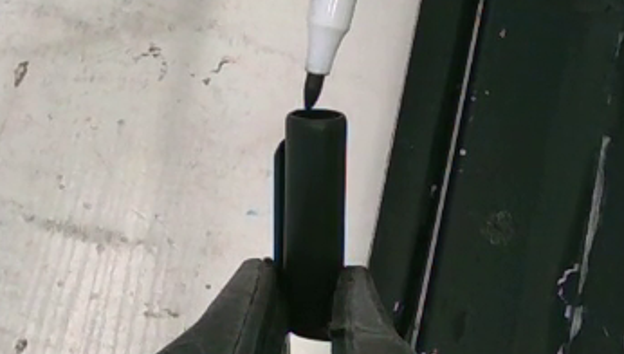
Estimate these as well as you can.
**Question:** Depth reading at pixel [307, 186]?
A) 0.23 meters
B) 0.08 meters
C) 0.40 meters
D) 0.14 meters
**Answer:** D

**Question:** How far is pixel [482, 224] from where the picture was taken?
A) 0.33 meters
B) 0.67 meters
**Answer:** A

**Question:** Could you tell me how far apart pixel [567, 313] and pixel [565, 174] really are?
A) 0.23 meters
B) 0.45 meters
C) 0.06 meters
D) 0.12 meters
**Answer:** C

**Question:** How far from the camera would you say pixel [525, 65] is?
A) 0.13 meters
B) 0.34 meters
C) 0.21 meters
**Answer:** B

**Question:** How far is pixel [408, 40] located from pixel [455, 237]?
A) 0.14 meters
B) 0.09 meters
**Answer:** B

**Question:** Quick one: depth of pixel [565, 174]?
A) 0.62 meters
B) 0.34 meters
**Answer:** B

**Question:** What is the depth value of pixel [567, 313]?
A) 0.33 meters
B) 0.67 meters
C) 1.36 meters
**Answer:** A

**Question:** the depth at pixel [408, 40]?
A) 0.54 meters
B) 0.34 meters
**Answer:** B

